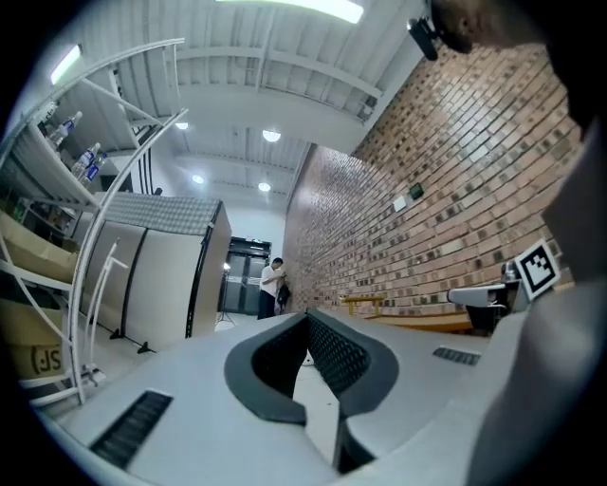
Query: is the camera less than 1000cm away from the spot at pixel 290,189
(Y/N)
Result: Y.
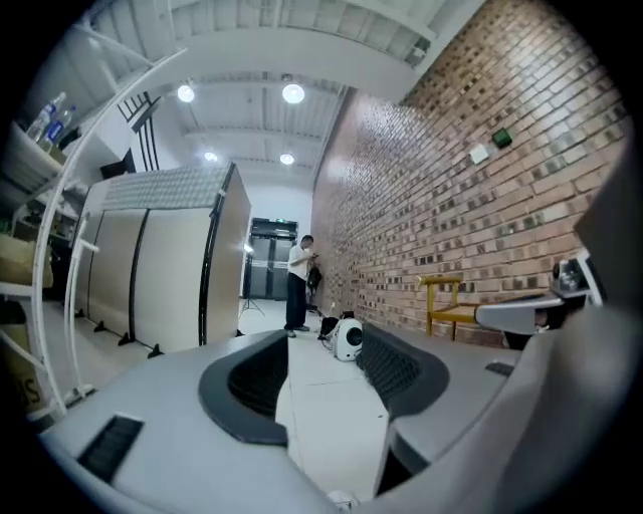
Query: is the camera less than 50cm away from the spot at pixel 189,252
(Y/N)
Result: N.
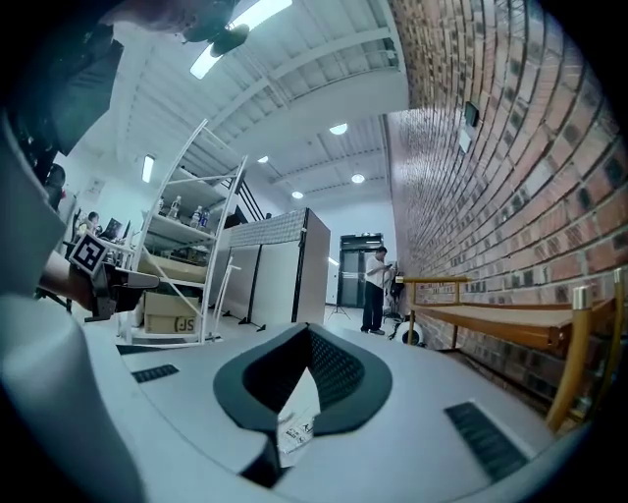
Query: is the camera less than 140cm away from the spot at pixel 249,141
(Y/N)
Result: N.
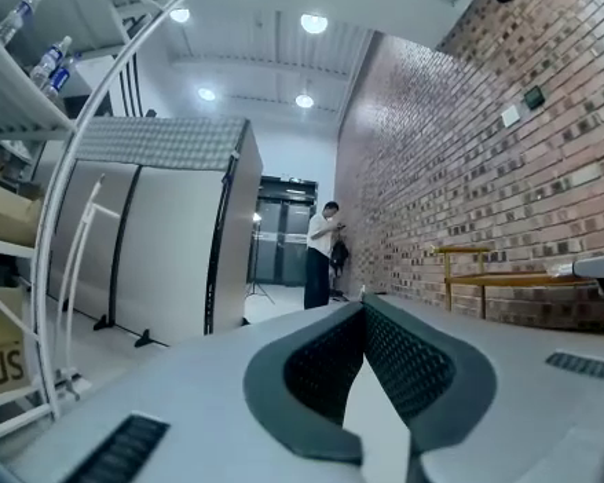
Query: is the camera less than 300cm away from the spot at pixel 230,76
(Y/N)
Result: N.
